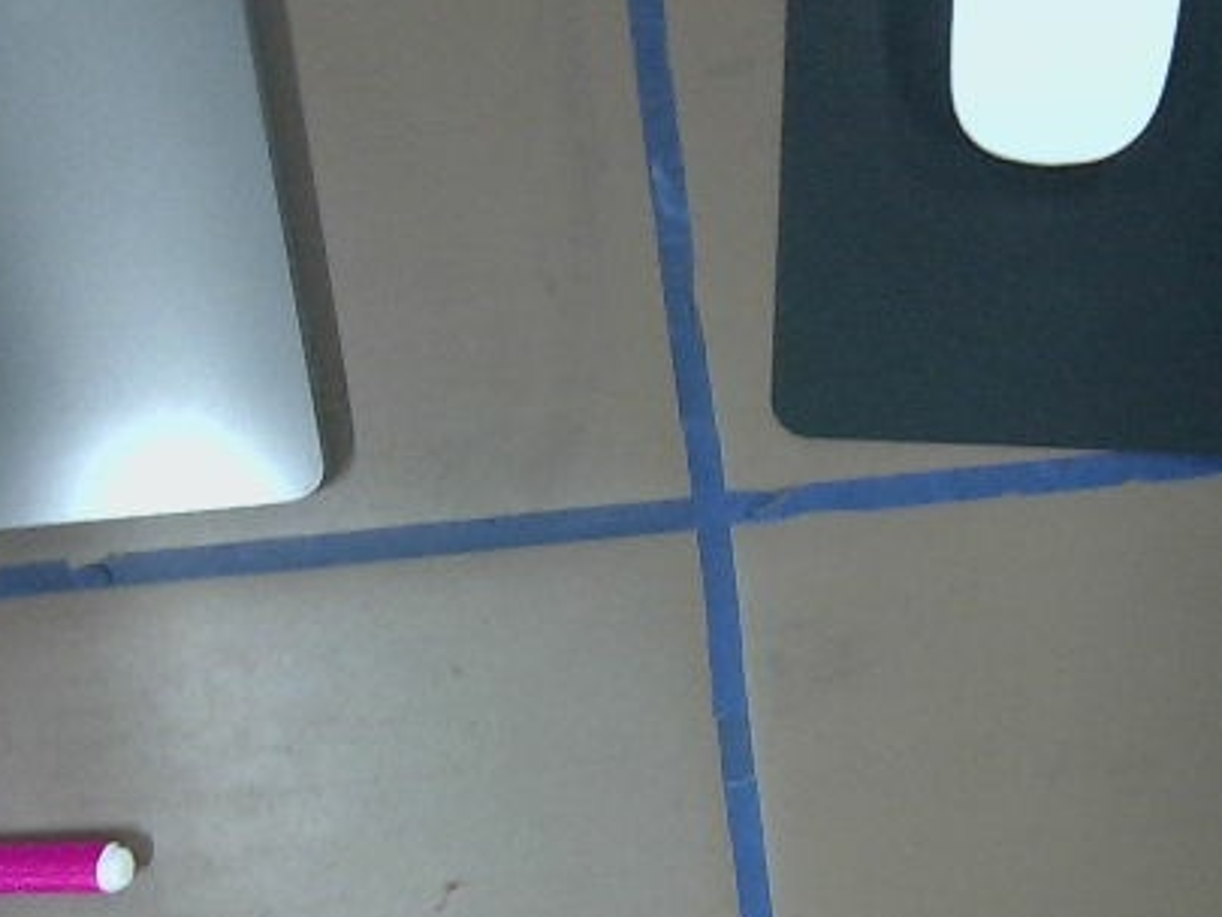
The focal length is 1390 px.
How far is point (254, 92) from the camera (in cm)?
37.7
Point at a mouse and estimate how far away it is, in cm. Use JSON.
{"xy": [1063, 7], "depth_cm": 37.6}
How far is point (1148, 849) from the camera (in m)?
0.433
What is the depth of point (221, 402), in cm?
39.6
